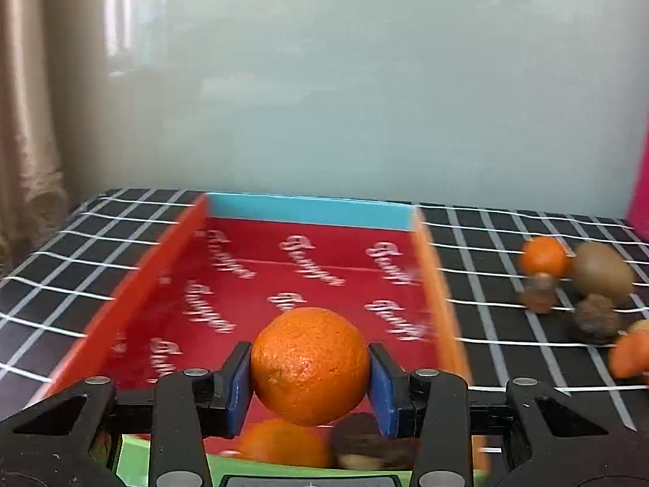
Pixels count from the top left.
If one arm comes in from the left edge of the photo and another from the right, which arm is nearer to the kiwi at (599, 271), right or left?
right
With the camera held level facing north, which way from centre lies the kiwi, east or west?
east
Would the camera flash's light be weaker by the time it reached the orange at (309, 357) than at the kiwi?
no
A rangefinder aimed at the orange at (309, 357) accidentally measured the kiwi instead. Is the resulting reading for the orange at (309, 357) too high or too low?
too high
